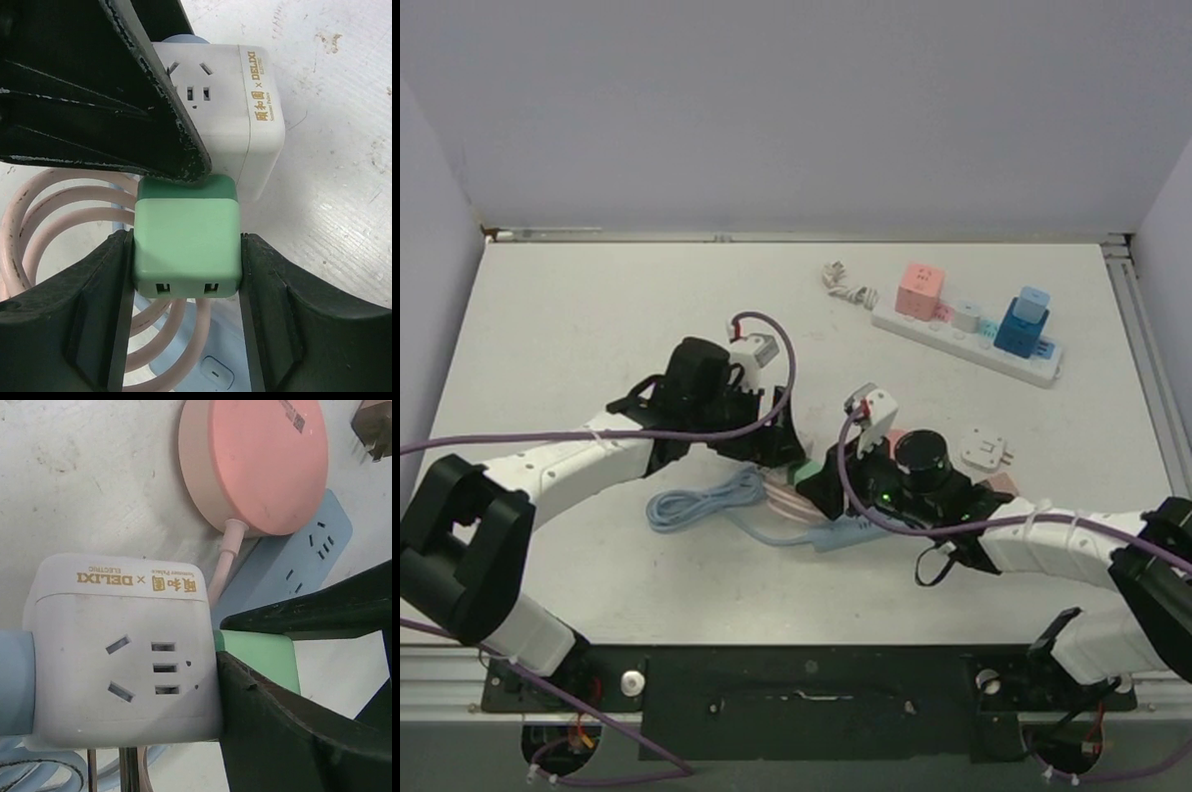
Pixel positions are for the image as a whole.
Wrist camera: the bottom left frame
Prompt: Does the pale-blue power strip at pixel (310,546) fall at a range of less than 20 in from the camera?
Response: Yep

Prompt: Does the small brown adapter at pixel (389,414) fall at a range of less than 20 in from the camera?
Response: Yep

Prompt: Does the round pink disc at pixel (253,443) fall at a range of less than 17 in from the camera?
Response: Yep

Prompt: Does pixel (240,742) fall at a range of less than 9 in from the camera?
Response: Yep

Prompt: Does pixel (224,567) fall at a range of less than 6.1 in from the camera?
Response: Nope

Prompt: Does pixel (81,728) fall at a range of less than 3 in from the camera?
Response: Nope

